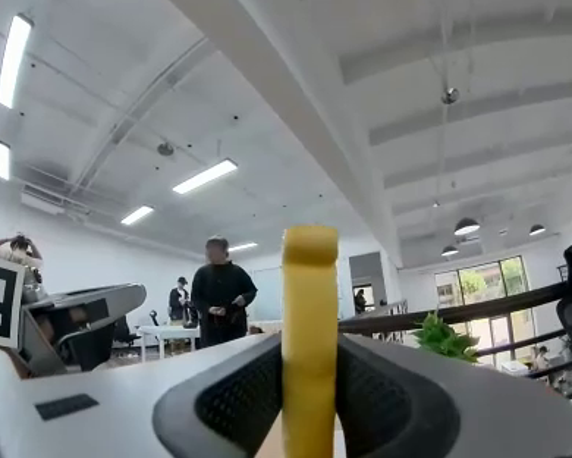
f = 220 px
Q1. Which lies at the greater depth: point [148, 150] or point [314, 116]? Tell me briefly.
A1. Point [148, 150].

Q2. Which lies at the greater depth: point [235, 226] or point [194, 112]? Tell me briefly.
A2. Point [235, 226].

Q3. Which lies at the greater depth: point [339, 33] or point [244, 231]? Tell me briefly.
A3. Point [244, 231].

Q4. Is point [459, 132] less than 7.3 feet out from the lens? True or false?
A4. False.

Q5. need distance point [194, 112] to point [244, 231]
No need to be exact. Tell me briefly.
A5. ~17 feet

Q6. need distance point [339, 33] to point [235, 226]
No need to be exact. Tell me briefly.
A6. It's about 20 feet.

